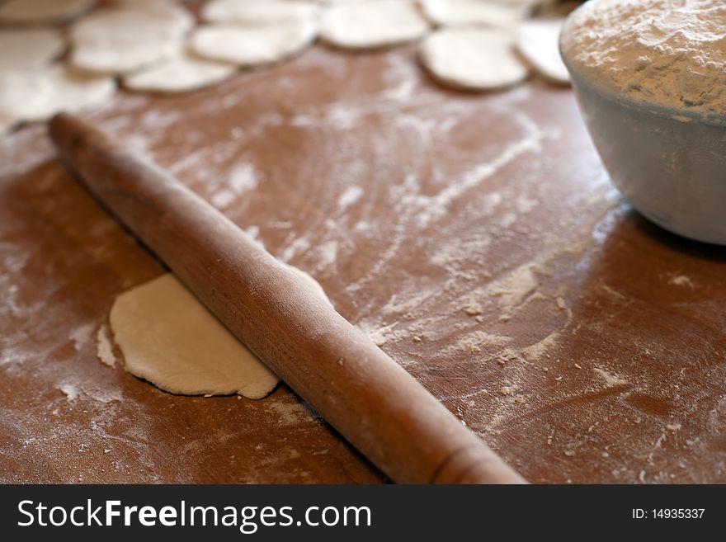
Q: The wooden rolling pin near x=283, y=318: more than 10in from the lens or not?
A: yes
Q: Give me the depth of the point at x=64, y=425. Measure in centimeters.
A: About 56.7cm from the camera.
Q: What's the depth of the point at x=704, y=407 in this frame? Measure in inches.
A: It's about 21.3in away.
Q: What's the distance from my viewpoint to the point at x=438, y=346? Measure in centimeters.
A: I'd say 58.9cm.
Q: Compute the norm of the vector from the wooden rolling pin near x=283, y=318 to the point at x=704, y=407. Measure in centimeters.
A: Best guess: 20.8cm.
